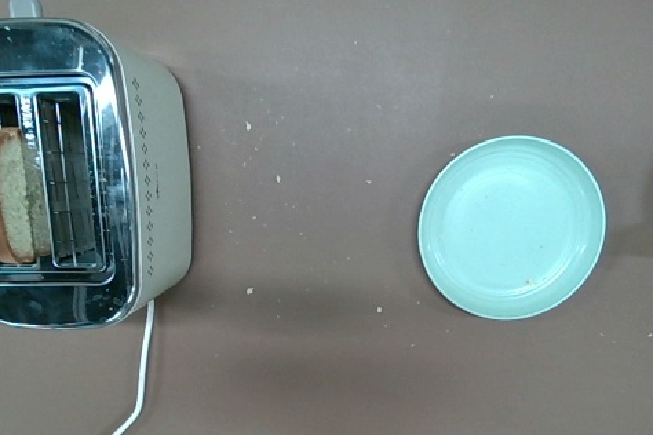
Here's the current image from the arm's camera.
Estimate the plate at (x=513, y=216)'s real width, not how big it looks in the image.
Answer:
19.7 cm.
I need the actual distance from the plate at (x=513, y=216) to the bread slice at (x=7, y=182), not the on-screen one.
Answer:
48.4 cm.
